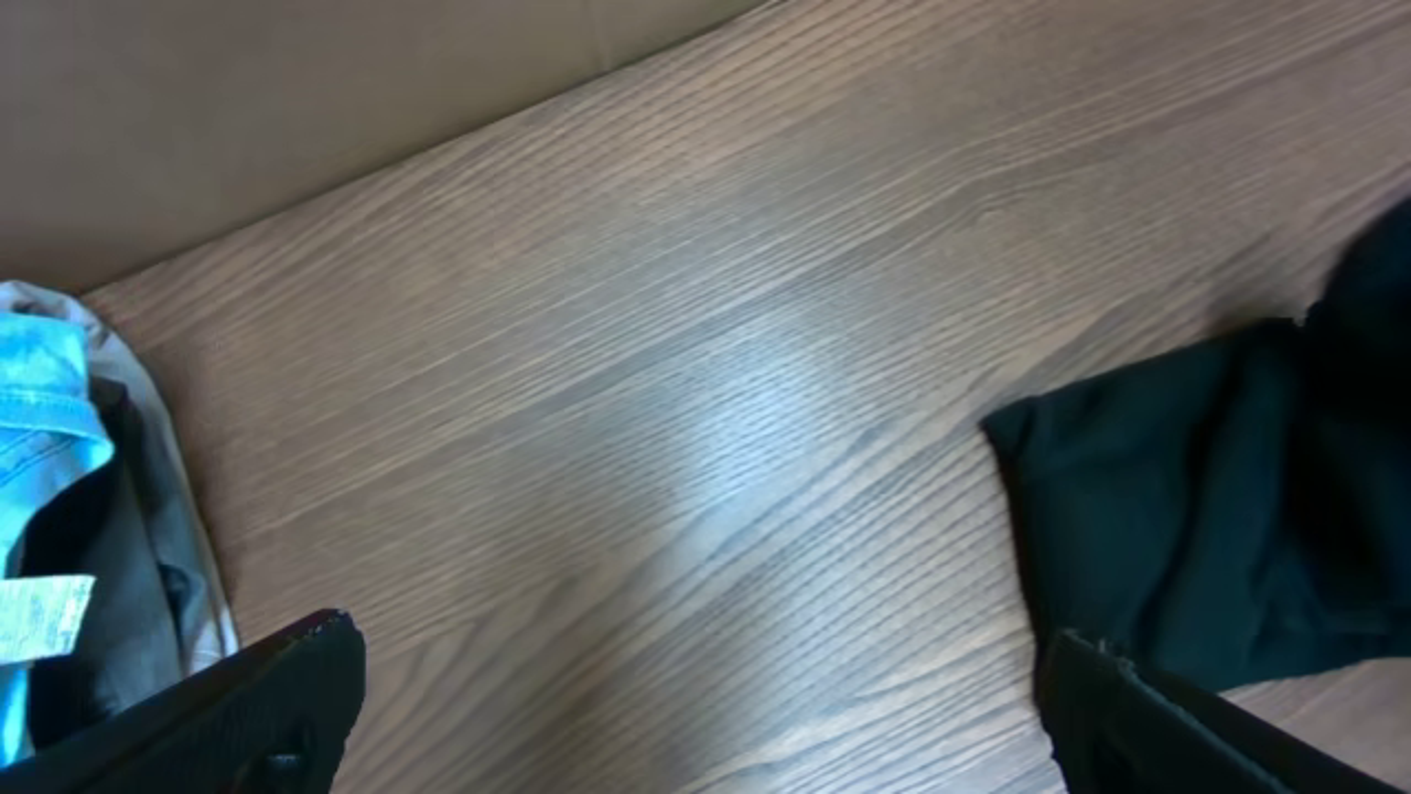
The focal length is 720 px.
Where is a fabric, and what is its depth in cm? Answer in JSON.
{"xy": [1207, 470], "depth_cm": 36.9}
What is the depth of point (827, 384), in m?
0.398
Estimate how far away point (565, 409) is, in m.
0.391
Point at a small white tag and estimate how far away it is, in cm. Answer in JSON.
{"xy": [47, 598], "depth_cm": 23.7}
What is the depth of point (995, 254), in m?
0.415
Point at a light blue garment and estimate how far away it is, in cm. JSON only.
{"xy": [56, 444], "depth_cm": 26.0}
